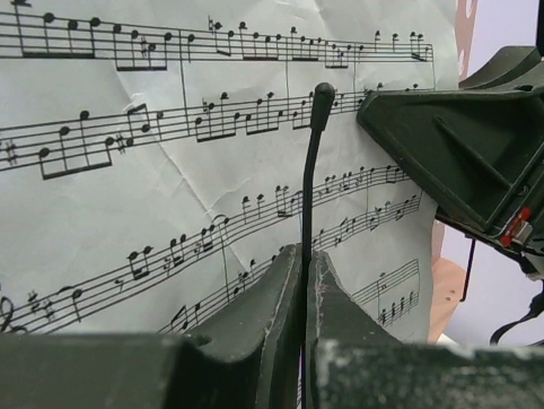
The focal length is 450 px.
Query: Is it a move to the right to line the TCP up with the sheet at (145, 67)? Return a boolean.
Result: false
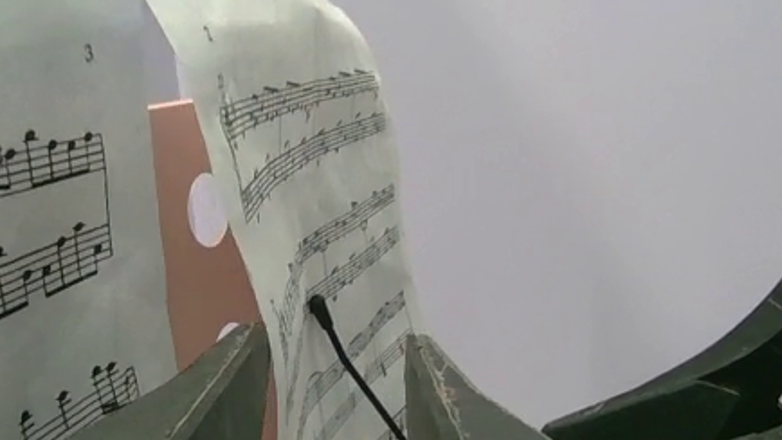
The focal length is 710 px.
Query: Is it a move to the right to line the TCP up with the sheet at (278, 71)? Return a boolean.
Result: false
